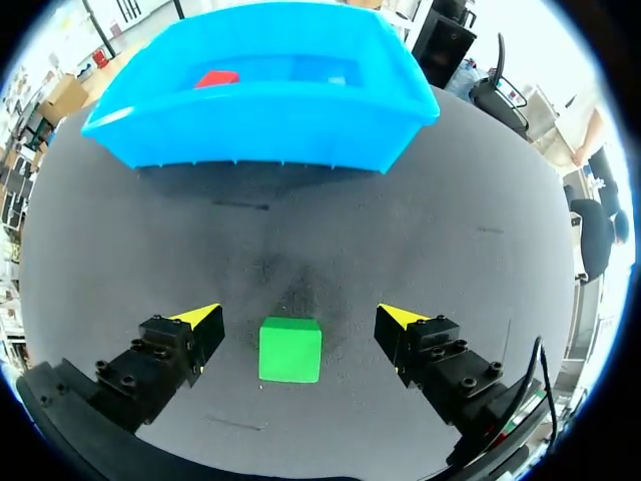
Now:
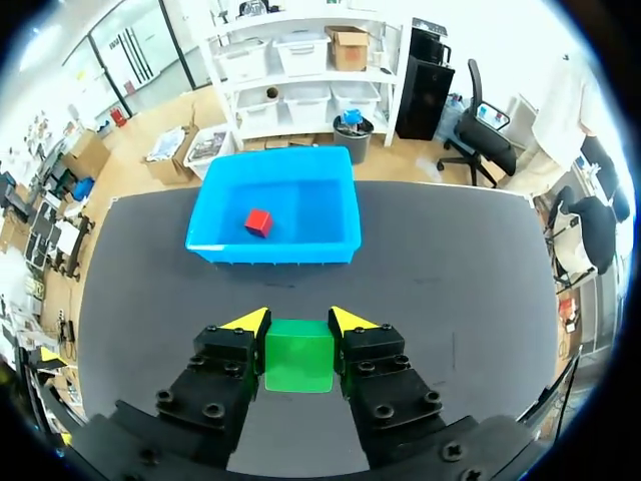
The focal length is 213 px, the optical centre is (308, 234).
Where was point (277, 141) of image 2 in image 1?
hidden
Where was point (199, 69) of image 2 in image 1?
[193, 7]
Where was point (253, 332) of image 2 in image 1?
on the gripper
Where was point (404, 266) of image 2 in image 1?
[465, 195]
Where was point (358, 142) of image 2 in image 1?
hidden
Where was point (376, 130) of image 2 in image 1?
hidden
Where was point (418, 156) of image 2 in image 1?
hidden
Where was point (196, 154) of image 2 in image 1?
hidden
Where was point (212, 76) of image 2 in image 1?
[203, 0]
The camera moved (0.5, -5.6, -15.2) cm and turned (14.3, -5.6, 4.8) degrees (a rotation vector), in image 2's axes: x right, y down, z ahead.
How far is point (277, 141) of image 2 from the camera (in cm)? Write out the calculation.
In image 1: hidden, so can't triangulate
Depth by eye ~ 145.2 cm
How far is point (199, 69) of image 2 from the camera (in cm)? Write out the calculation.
In image 1: (193, 7)
Lens distortion: too large to triangulate
Depth by eye ~ 210.8 cm
